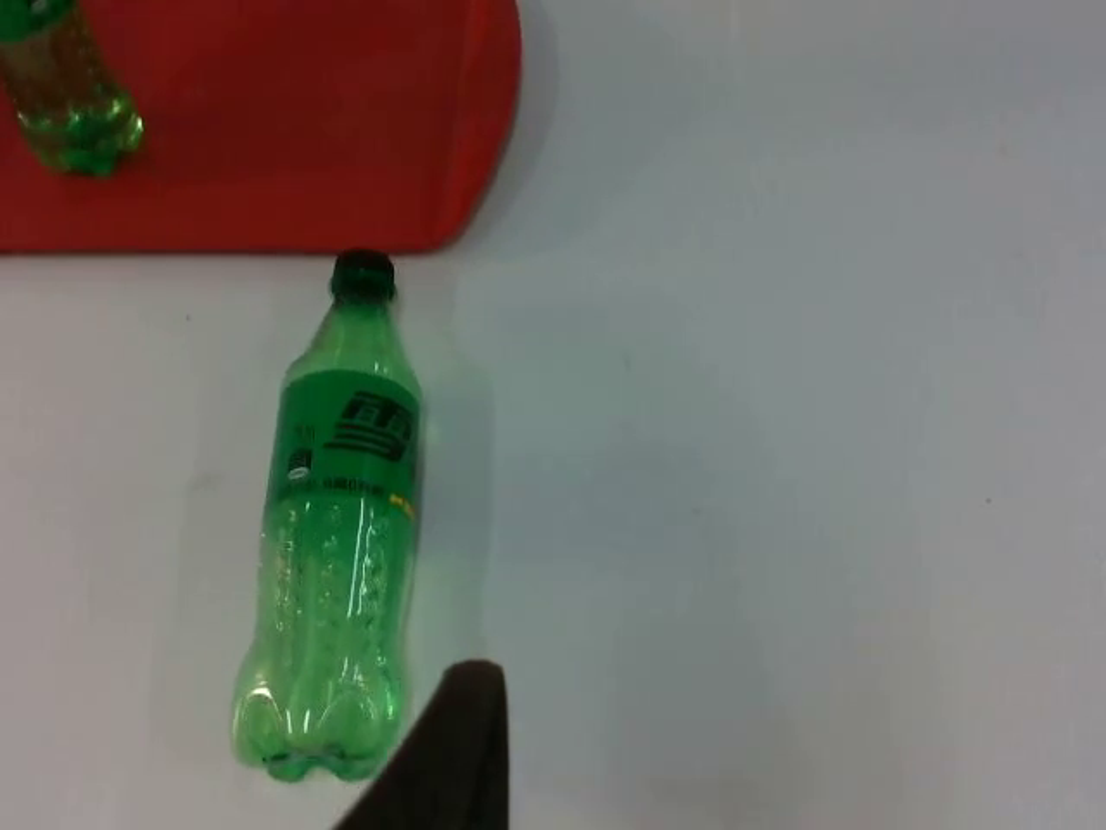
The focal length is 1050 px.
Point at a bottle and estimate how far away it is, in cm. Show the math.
Position in the image: (320, 678)
Endpoints: (265, 507), (414, 528)
Apparent span = √((414 − 265)² + (528 − 507)²) = 150 px
Physical span ≈ 6.0 cm
Depth = focal length × physical span ÷ apparent span = 1050 × 6.0 ÷ 150 = 42.0 cm
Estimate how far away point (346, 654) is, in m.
0.40
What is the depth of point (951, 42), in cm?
62.5
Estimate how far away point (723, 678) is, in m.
0.43
